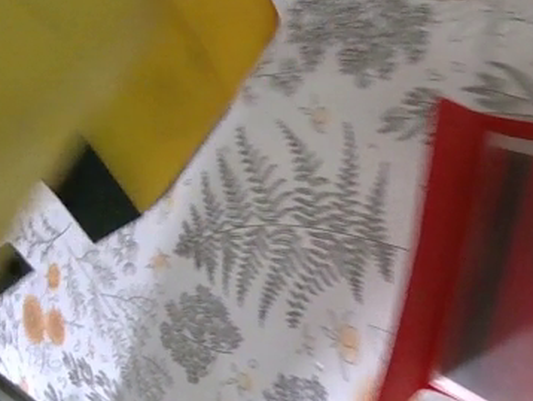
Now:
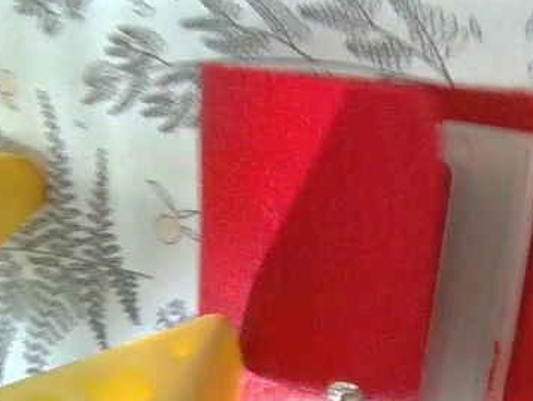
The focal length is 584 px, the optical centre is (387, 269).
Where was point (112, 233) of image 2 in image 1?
[382, 218]
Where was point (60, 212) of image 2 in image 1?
[342, 202]
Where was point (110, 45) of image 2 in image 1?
[407, 98]
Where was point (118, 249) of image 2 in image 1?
[384, 229]
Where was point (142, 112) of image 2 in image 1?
[424, 141]
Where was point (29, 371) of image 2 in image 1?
[288, 314]
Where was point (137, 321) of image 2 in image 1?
[388, 279]
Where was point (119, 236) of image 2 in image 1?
[388, 220]
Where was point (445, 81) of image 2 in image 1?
out of view
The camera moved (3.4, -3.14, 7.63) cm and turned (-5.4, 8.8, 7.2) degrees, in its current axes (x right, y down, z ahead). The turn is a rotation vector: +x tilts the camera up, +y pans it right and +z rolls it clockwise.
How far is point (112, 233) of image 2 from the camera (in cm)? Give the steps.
Same point in image 1: (382, 218)
Lens distortion: small
Without the rotation = (382, 218) rotated by (5.4, -8.8, -7.2) degrees = (281, 168)
Shift in x = 281 − 112 = 169 px
Pixels from centre = 281 − 387 = -106 px
Depth = (focal length × move right − pixels from centre × move ahead) ÷ shift = (584 × 3.4 − (-106) × 7.63) ÷ 169 = (1985.6 − (-808.78)) ÷ 169 = 2794.38 ÷ 169 = 16.5 cm
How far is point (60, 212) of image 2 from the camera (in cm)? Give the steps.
Same point in image 1: (342, 202)
Lens distortion: small
Without the rotation = (342, 202) rotated by (5.4, -8.8, -7.2) degrees = (237, 155)
Shift in x = 237 − 60 = 177 px
Pixels from centre = 237 − 387 = -150 px
Depth = (focal length × move right − pixels from centre × move ahead) ÷ shift = (584 × 3.4 − (-150) × 7.63) ÷ 177 = (1985.6 − (-1144.5)) ÷ 177 = 3130.1 ÷ 177 = 17.7 cm
